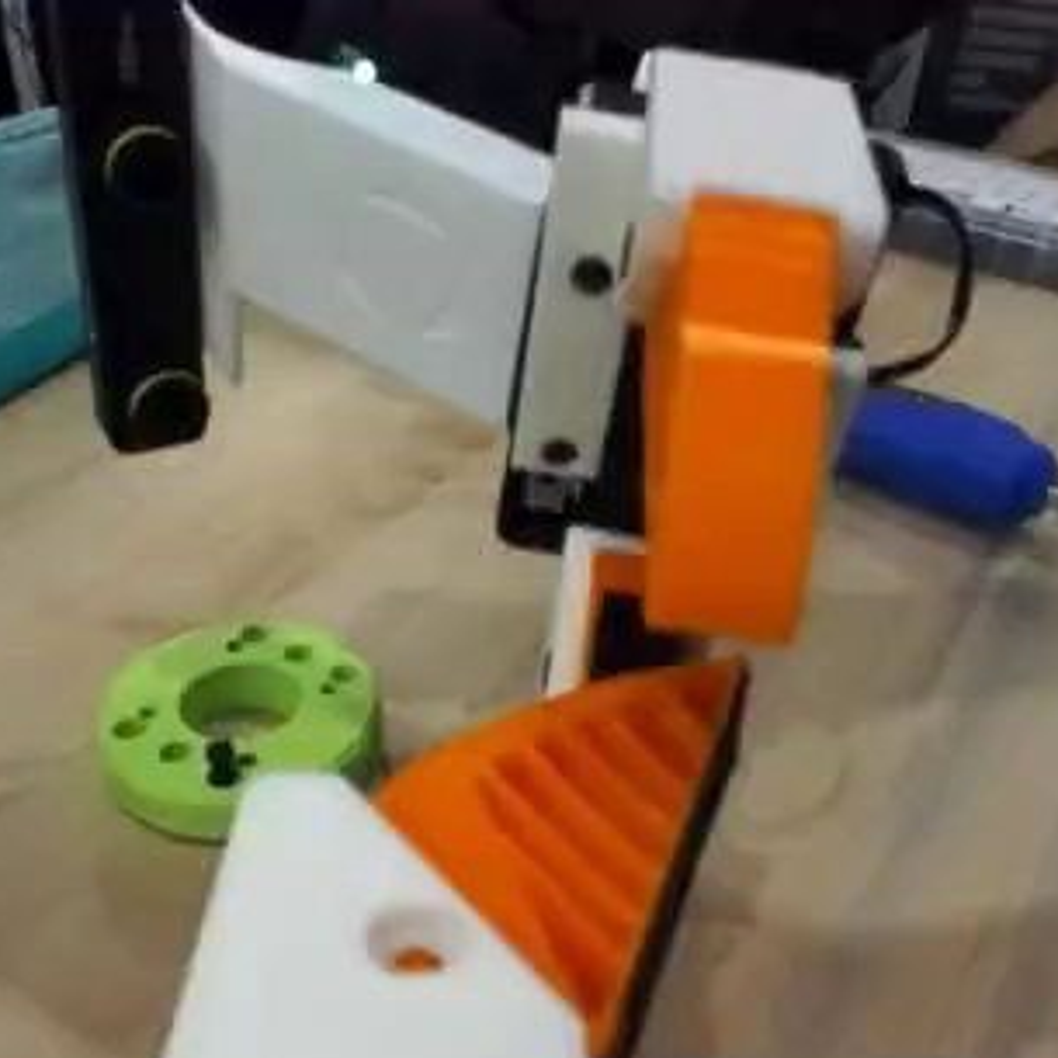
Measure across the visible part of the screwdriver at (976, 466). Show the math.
True size ≈ 4.5 cm
Edges: (957, 518), (995, 417)
Apparent size = √((995 - 957)² + (518 - 417)²) = 108 px
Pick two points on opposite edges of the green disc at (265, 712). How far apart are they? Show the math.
True size ≈ 8.7 cm
Edges: (110, 776), (370, 670)
Apparent size = √((370 - 110)² + (776 - 670)²) = 281 px
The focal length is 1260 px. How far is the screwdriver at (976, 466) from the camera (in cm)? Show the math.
Depth = focal length × true size / apparent size = 1260 × 4.5 / 108 = 52.5 cm
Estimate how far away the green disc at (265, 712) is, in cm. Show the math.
Depth = focal length × true size / apparent size = 1260 × 8.7 / 281 = 39.0 cm
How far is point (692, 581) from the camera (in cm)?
15.6
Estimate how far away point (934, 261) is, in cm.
79.9
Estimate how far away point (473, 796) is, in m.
0.135
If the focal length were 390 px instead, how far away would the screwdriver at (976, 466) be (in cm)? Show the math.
Depth = focal length × true size / apparent size = 390 × 4.5 / 108 = 16.2 cm
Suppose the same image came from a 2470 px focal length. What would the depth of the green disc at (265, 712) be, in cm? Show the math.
Depth = focal length × true size / apparent size = 2470 × 8.7 / 281 = 76.5 cm
